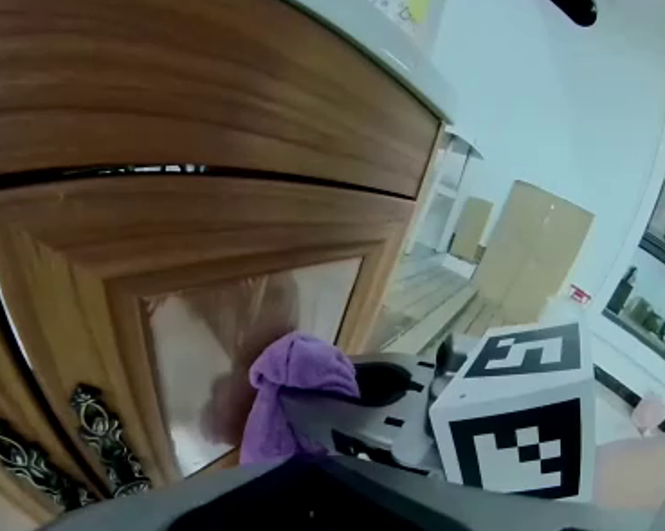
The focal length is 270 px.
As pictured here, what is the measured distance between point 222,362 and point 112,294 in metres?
0.09

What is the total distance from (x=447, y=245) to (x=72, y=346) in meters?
2.28

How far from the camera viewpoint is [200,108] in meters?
0.09

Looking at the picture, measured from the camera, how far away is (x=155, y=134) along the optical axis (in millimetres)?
78

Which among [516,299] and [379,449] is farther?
[516,299]

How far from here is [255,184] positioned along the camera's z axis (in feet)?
0.38

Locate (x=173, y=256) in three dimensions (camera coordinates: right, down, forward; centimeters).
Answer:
(-6.2, -0.5, 9.8)

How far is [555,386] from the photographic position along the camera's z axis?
0.249 ft

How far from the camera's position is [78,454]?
0.08 meters

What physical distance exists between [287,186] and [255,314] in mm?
78

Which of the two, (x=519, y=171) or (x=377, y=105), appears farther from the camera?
(x=519, y=171)

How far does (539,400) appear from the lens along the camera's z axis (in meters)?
0.08

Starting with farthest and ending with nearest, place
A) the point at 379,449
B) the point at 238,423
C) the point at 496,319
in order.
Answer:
the point at 496,319 > the point at 238,423 > the point at 379,449

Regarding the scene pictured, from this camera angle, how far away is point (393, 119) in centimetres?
17.7

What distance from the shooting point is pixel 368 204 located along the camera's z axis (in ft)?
0.63

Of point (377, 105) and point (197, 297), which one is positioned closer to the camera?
point (197, 297)

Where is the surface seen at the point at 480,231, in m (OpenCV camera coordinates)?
(1.128, -0.289, 2.013)

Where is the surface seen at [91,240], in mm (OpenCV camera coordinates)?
(-78, -12, 71)

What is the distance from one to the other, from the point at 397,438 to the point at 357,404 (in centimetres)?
3.8

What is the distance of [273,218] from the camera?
0.13m

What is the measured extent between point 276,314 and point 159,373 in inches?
3.24

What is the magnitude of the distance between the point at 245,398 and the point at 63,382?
0.14 metres

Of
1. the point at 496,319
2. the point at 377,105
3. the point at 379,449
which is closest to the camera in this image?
the point at 379,449
